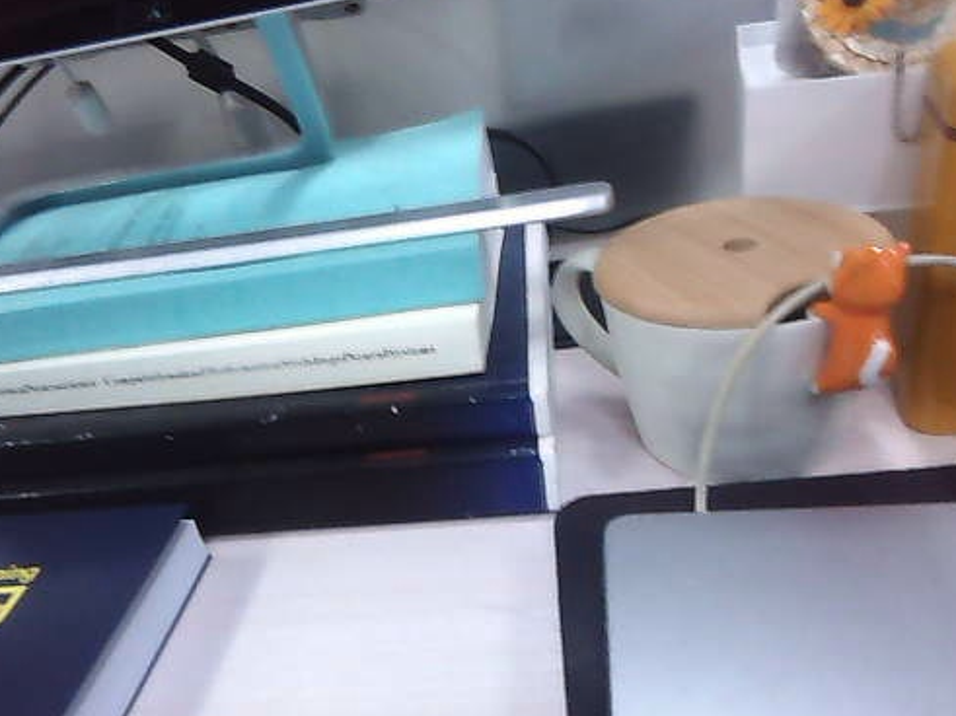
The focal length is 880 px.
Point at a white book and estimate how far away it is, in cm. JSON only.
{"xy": [437, 341], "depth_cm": 34.4}
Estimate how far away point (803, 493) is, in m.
0.316
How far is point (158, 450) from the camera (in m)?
0.362
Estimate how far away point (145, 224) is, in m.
0.419
